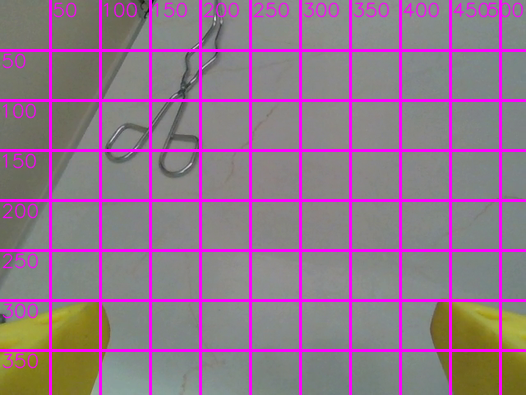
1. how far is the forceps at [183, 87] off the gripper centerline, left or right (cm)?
left by 9.2 cm
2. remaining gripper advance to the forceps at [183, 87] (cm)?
30.2 cm
